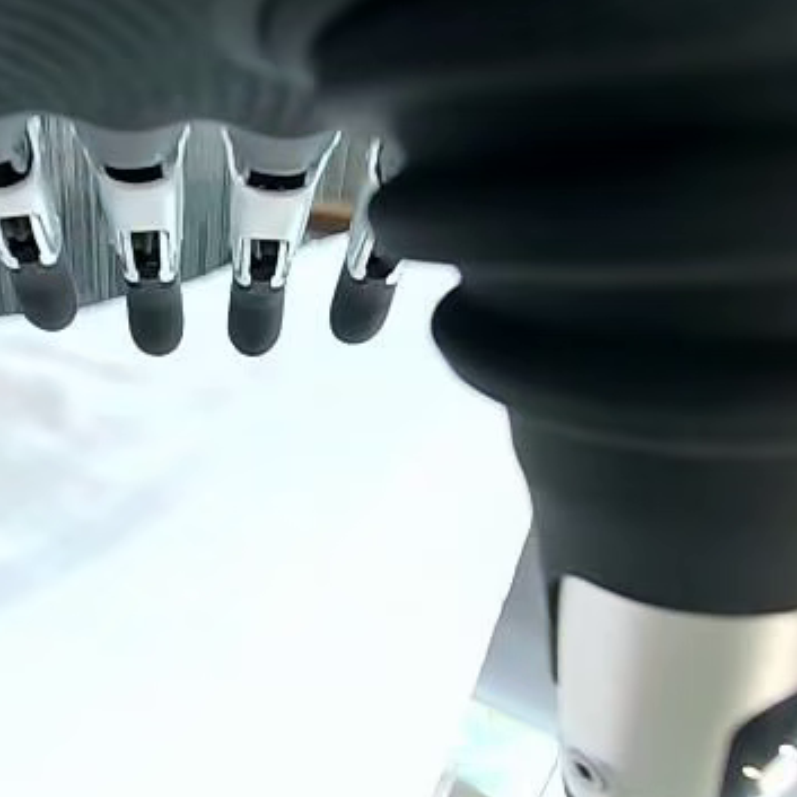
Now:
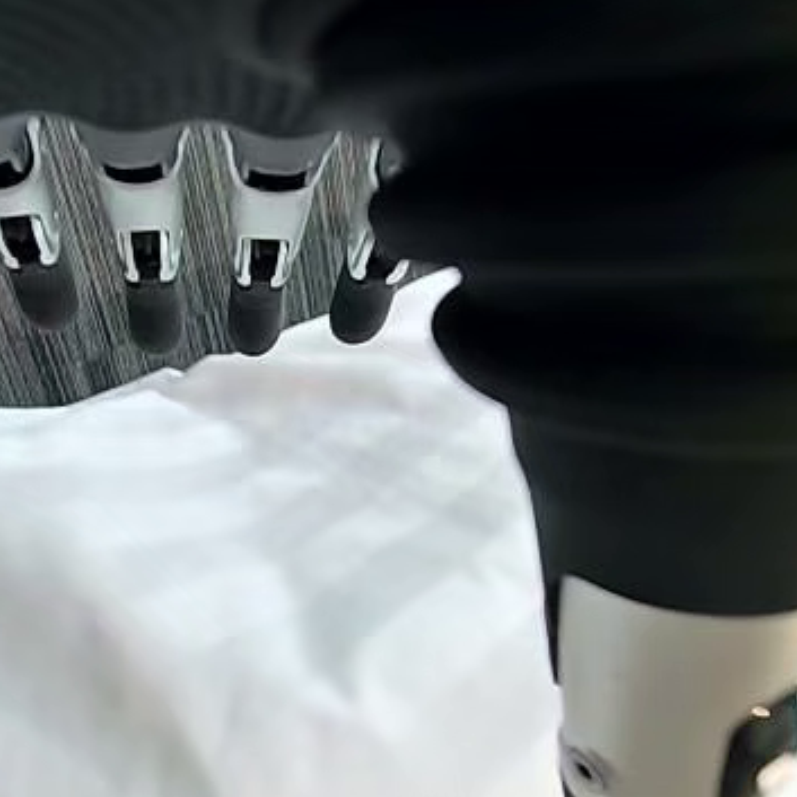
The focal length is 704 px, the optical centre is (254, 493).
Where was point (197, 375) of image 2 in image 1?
out of view
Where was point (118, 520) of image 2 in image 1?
out of view
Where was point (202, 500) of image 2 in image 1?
out of view
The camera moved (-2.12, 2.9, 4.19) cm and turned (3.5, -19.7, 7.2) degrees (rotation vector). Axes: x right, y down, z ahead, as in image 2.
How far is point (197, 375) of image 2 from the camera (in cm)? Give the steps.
In image 1: out of view, so can't triangulate
Depth by eye ≈ 34.9 cm
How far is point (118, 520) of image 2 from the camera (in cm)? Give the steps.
In image 1: out of view, so can't triangulate
Depth by eye ≈ 23.4 cm
